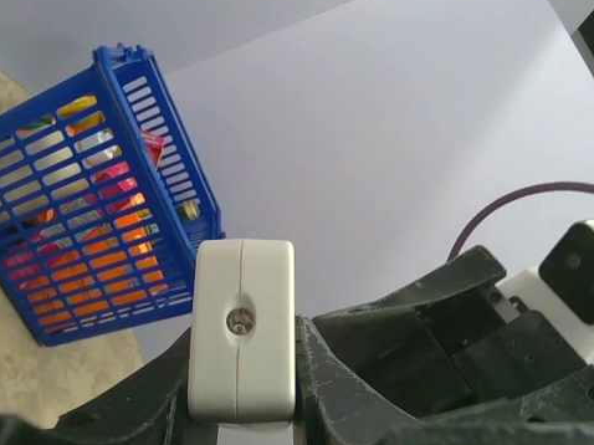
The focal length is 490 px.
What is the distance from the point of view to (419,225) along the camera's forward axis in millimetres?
860

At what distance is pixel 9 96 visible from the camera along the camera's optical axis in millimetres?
684

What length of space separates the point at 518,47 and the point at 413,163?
0.294 meters

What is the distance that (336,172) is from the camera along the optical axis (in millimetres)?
883

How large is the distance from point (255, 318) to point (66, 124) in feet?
1.355

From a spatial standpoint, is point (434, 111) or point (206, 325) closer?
point (206, 325)

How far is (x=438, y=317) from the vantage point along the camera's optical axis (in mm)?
260

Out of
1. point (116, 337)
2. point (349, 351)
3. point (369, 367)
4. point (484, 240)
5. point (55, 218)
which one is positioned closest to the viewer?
point (349, 351)

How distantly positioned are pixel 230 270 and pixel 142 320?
1.505ft

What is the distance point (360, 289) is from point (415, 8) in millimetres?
538

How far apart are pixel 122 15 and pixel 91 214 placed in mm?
409

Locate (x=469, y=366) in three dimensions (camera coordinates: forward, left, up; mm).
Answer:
(244, -87, -73)

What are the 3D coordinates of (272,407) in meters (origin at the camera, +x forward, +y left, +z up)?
(0.083, 0.004, -0.032)

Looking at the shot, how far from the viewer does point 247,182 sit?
885 millimetres

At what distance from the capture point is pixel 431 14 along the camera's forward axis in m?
0.927

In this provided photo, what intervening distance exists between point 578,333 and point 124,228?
387 mm

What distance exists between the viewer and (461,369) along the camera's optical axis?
0.244 metres

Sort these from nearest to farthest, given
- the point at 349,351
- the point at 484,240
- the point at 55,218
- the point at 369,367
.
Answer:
1. the point at 349,351
2. the point at 369,367
3. the point at 55,218
4. the point at 484,240

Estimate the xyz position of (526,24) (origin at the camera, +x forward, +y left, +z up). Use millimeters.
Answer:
(915, -423, 366)

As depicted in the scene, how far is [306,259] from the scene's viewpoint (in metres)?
0.856

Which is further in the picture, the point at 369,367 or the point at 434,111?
the point at 434,111

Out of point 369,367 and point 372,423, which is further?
point 369,367

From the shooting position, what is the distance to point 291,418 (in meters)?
0.086
